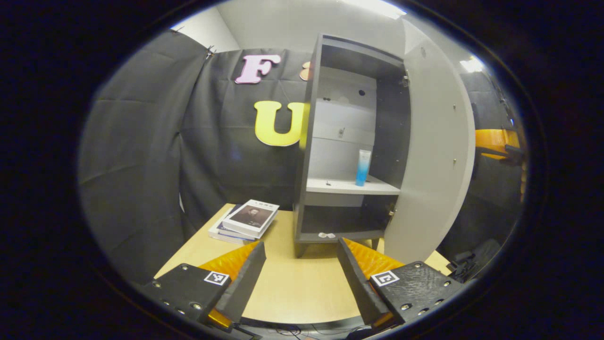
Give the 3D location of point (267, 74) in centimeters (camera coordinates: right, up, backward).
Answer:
(-23.4, 77.8, -82.1)

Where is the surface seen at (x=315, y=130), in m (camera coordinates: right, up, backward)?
(0.071, 0.238, -0.710)

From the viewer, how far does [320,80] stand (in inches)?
25.38

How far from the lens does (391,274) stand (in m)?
0.07

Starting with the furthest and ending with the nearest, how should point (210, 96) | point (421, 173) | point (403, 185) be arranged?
point (210, 96) > point (403, 185) > point (421, 173)

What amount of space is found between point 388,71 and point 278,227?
3.580 feet

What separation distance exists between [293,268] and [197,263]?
15.78 inches

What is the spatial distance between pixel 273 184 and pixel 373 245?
0.71 metres

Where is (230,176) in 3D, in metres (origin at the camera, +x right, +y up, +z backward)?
(-0.466, -0.023, -0.915)

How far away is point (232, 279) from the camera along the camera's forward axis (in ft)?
0.24

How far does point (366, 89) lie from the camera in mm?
662

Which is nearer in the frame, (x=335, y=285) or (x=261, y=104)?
(x=335, y=285)

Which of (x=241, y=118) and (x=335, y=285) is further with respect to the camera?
(x=241, y=118)

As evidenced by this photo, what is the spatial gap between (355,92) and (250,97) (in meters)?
0.65

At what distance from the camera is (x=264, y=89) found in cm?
84.0

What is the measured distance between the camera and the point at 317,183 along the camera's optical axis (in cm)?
51.4

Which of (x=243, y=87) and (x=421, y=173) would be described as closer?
(x=421, y=173)

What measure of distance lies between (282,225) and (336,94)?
85.5 cm

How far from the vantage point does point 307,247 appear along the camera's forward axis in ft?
2.08

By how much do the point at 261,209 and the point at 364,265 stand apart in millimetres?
692

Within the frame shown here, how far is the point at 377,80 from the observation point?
2.041 ft

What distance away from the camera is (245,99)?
836 mm

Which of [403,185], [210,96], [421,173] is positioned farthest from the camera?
[210,96]
